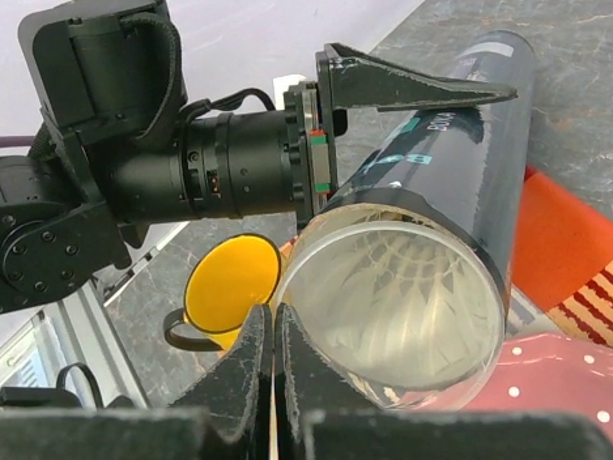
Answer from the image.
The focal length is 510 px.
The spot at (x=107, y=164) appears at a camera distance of 26.5 centimetres.
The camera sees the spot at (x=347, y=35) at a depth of 68.0 centimetres.
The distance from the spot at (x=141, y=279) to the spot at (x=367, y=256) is 46.8 centimetres.
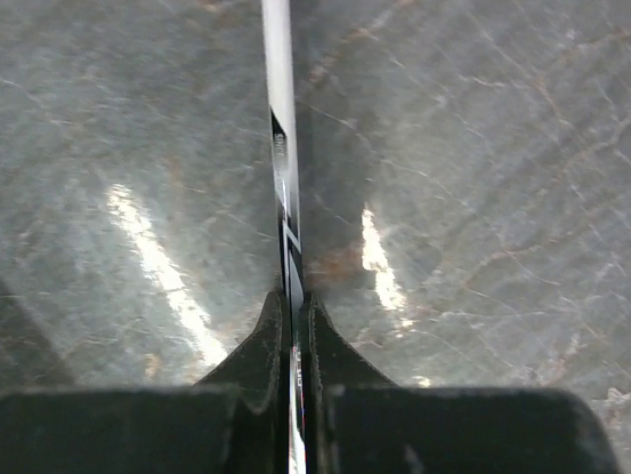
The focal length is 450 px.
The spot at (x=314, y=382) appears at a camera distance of 7.9 centimetres.
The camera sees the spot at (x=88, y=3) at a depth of 11.9 centimetres.
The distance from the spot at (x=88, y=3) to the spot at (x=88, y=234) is 6.8 centimetres.
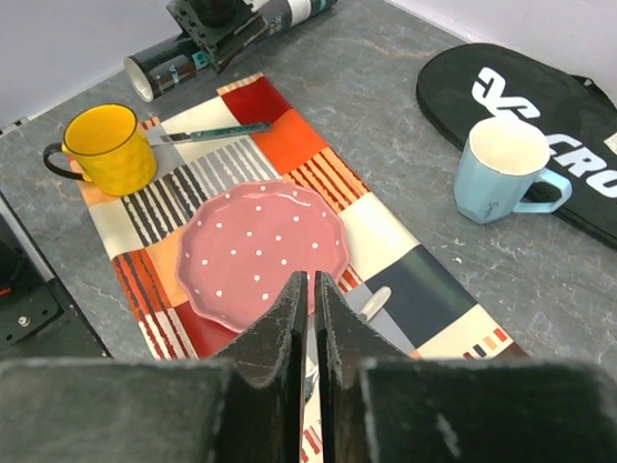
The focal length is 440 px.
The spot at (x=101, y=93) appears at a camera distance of 68.8 centimetres.
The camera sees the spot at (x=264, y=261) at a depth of 50.2 centimetres.
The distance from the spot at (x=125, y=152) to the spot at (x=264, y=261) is 21.1 centimetres.
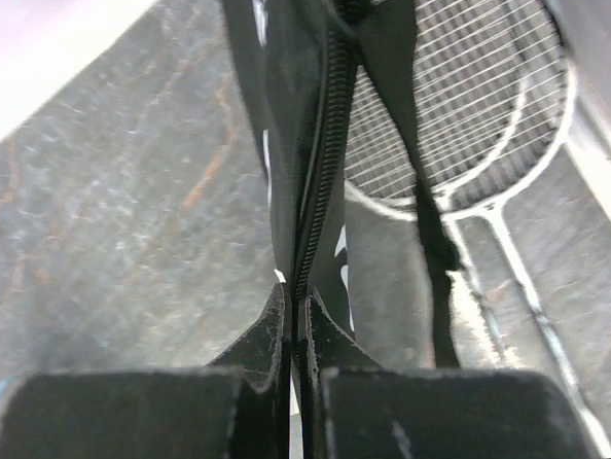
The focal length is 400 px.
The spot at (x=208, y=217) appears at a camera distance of 37.0 centimetres.
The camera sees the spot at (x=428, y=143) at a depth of 32.2 centimetres.
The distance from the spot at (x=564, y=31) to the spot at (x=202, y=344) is 39.0 centimetres.
